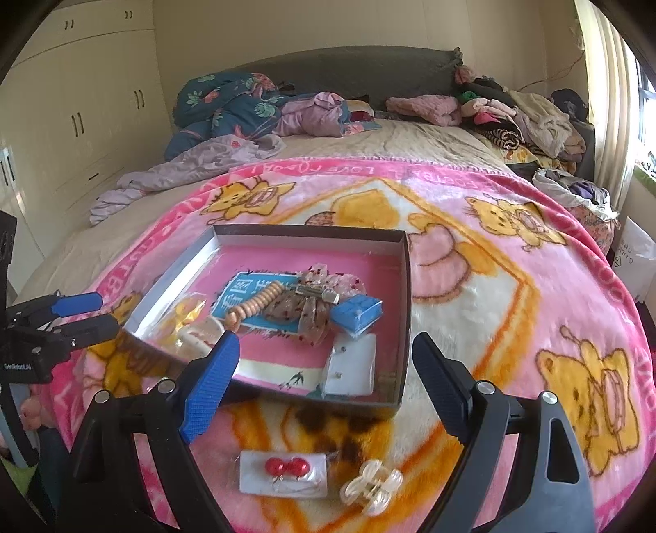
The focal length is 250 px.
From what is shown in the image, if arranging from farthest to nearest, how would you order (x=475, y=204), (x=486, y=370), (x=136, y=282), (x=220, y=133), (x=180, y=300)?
(x=220, y=133), (x=475, y=204), (x=136, y=282), (x=180, y=300), (x=486, y=370)

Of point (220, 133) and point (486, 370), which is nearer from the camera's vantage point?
point (486, 370)

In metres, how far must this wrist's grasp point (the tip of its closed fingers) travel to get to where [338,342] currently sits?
0.10

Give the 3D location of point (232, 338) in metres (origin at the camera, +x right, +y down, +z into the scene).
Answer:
(-0.043, 0.032, 0.107)

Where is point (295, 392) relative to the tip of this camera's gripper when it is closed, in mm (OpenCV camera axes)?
(-27, 71, 71)

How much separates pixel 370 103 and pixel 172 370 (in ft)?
6.50

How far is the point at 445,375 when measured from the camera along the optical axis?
7.8cm

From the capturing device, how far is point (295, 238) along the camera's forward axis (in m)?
0.36

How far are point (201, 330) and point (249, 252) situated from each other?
16.8 cm

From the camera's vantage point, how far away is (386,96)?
151.3 centimetres

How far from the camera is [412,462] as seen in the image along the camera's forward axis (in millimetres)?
145

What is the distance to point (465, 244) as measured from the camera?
337 millimetres

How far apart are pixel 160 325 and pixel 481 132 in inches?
66.39

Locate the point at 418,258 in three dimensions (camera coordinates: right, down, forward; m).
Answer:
(0.127, -0.015, 0.329)

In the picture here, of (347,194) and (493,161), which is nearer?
(347,194)

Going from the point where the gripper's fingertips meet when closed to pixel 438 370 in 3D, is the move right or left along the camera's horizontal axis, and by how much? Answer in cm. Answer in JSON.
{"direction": "right", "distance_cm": 4.2}

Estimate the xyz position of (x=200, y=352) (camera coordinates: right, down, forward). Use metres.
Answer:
(-0.117, 0.078, 0.206)

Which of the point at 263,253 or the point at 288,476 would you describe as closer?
the point at 288,476

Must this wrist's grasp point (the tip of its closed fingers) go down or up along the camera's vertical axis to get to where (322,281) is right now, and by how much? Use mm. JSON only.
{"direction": "up", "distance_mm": 24}

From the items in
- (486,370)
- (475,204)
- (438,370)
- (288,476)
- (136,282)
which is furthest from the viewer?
(475,204)

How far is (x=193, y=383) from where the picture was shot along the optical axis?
73mm

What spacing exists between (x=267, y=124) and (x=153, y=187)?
638 millimetres

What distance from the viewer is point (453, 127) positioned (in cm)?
123.0

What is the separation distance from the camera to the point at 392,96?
1501 millimetres

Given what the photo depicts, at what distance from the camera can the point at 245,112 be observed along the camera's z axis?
3.417 feet

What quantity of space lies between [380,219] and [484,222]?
19.9 centimetres

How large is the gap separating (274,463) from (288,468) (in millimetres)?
11
